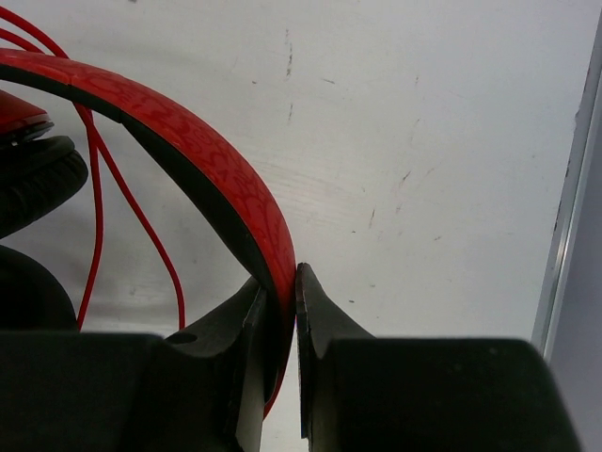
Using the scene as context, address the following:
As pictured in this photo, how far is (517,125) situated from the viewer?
0.327 metres

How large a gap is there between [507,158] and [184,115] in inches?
12.25

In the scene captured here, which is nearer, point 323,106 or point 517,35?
point 323,106

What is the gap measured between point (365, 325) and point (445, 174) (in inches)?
5.68

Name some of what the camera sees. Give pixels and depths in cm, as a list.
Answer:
- black-edged headband (201, 151): 10.3 cm
- metal rail (572, 188): 35.9 cm

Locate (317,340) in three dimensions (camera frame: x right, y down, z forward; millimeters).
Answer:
(3, 22, 75)

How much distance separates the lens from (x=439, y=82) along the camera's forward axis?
30.4 centimetres

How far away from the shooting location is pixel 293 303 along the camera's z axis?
0.385 feet

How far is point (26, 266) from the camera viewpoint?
16.9 centimetres

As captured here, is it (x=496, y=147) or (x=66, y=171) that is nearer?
(x=66, y=171)

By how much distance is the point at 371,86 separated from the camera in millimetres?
289

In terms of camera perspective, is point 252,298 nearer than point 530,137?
Yes

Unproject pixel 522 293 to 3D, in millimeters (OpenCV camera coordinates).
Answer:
(209, 58, 345)

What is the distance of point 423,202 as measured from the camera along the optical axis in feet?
1.016

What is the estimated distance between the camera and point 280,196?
0.915 feet

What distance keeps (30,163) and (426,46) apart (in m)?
0.291

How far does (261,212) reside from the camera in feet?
0.358

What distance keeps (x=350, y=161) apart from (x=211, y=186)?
204mm
